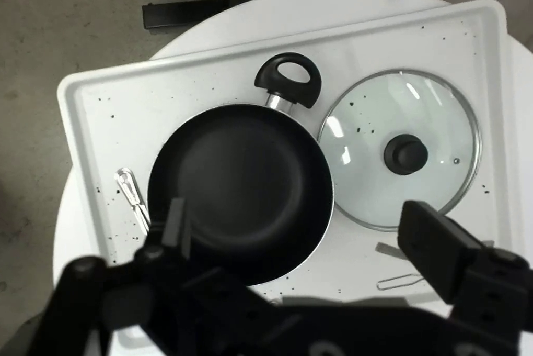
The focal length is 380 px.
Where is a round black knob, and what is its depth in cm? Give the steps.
Position in the image: (405, 154)
Opposite edges: (390, 170), (419, 140)
Span in pixels = sqrt((419 - 390)**2 + (170 - 140)**2) = 42 px
True span ~ 6.0 cm
Depth = focal length * true span / span in pixels = 380 * 6.0 / 42 = 54.3 cm
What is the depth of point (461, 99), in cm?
58.3
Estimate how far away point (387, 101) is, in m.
0.585
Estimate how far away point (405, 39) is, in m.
0.572
